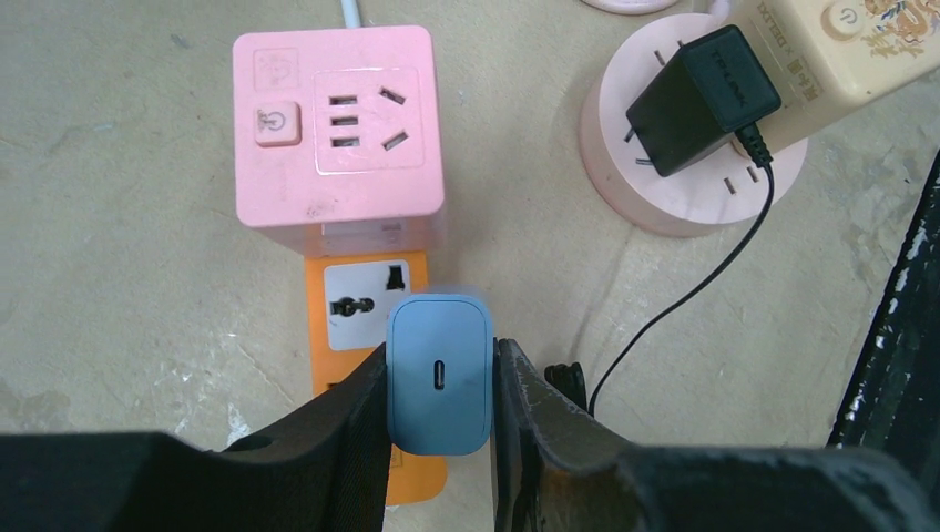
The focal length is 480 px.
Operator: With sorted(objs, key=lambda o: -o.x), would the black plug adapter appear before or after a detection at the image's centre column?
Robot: Before
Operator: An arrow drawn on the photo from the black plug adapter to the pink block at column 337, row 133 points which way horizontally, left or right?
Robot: Left
